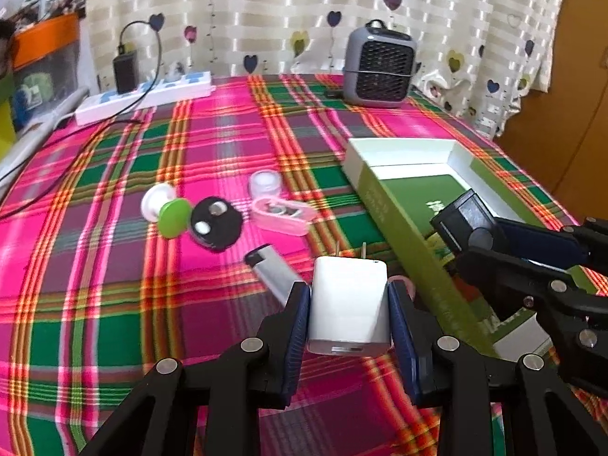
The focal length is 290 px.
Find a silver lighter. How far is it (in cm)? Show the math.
Position in the image: (272, 271)
Endpoints: (262, 283), (285, 260)
Size in pixels = √((285 - 262)² + (283 - 260)²) = 33 px
Actual size ≈ 2.2 cm
Distance = focal length · actual size / size in pixels = 290 · 2.2 / 33 = 19.3 cm
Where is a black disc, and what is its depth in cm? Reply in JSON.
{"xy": [216, 219], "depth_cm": 19.7}
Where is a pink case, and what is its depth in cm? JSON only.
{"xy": [279, 217], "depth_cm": 21.0}
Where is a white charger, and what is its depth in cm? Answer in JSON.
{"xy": [349, 301], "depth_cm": 11.0}
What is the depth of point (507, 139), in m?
1.012
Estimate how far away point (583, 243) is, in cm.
11.1
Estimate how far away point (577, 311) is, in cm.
7.0
